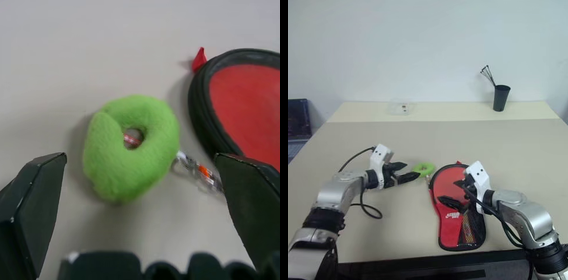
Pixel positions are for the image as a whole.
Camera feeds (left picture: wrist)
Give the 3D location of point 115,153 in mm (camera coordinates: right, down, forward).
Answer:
(-13, 8, 126)

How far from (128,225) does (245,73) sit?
18.2 centimetres

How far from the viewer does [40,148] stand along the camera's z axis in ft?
0.456

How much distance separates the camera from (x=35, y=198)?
2.60 inches

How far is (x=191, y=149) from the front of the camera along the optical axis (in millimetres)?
167

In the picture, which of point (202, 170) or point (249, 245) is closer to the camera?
point (249, 245)

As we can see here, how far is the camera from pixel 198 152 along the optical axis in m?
0.168

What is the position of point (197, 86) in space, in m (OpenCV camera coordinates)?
(0.045, -0.042, 0.184)

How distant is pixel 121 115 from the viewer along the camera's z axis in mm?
147

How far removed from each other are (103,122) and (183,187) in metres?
0.065

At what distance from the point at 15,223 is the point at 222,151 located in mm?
130

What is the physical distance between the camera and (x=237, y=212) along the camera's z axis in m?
0.088

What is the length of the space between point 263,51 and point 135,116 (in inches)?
6.89

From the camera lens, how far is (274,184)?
7.2cm

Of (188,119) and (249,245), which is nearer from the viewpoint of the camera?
(249,245)

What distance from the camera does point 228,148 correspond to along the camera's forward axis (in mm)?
152
